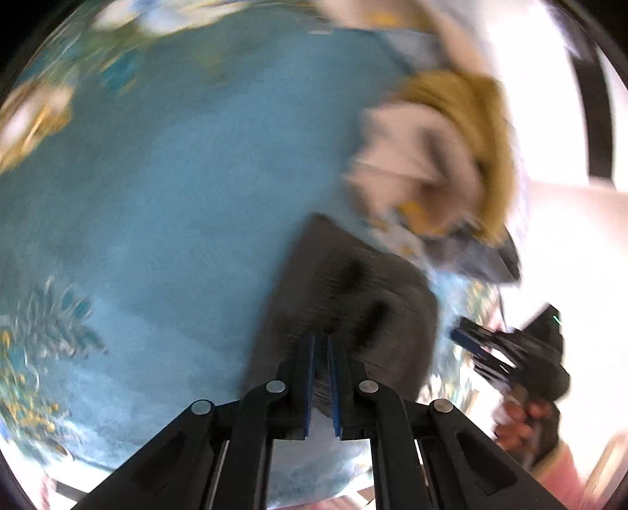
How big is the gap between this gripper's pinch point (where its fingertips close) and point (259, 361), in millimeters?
106

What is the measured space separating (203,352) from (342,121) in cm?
26.4

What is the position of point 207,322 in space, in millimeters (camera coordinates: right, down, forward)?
(-90, 38, 179)

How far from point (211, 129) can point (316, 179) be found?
0.109 meters

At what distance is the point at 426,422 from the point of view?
6.4 centimetres

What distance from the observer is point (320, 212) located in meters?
0.227

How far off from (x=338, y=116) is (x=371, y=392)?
25.2cm

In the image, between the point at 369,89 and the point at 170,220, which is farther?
the point at 369,89

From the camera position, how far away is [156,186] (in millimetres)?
136

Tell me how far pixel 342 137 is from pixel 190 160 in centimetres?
15.5

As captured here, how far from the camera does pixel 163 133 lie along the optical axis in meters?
0.128

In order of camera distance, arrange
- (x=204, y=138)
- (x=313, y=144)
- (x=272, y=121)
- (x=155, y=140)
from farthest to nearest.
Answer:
1. (x=313, y=144)
2. (x=272, y=121)
3. (x=204, y=138)
4. (x=155, y=140)

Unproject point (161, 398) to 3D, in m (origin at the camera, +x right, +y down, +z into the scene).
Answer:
(-0.137, 0.108, 0.157)

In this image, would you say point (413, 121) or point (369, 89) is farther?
point (369, 89)

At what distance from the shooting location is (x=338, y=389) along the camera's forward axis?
0.268 ft

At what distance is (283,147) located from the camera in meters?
0.190

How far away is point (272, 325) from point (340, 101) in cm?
24.4

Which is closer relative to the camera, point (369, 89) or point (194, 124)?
point (194, 124)

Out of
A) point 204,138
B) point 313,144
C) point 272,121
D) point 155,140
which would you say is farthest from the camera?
point 313,144

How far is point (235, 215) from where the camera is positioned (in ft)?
0.587

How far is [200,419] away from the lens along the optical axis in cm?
6.2

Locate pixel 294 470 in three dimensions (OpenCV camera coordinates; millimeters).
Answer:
(-35, 286, 268)

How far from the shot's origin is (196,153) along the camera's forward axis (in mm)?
148

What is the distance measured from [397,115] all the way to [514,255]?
35.9 cm

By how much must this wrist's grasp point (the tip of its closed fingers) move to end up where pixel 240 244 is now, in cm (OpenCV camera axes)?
(-6.2, -5.9, 5.5)

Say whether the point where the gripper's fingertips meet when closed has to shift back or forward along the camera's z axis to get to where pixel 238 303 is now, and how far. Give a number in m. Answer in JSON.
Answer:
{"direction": "forward", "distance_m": 0.063}

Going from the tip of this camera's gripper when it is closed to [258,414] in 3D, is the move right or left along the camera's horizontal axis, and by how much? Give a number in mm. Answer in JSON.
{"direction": "left", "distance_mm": 18}
